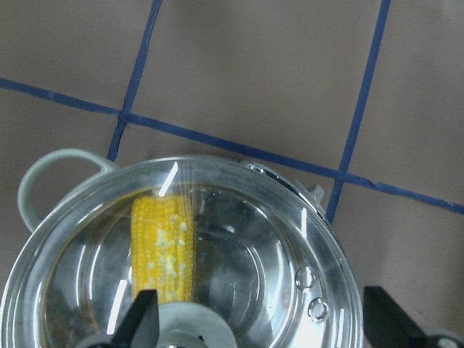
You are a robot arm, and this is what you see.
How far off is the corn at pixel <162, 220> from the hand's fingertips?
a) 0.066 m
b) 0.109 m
b)
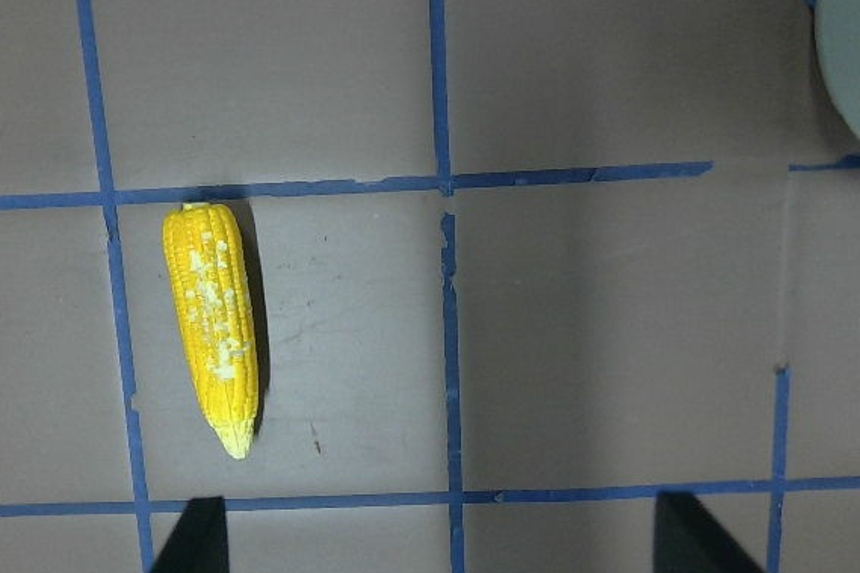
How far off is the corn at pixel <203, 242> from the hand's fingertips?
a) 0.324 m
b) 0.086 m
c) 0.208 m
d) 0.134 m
a)
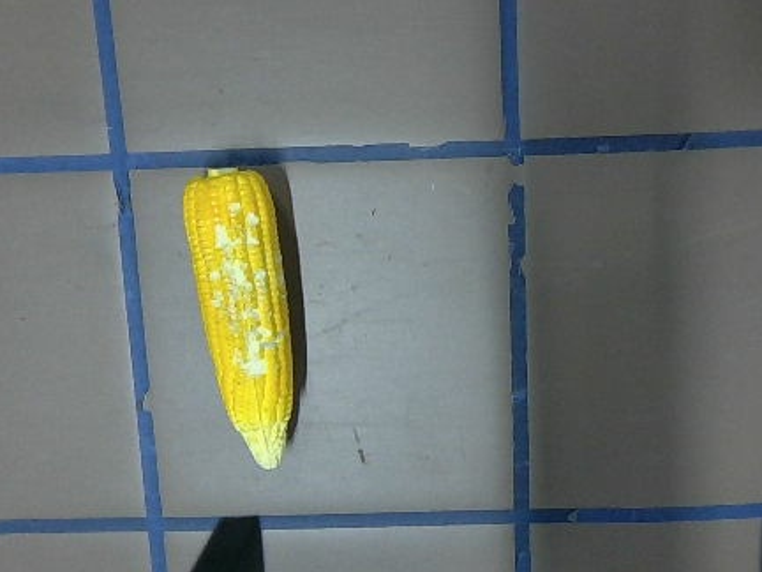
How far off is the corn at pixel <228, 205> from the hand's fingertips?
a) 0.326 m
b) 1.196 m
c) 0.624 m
a)
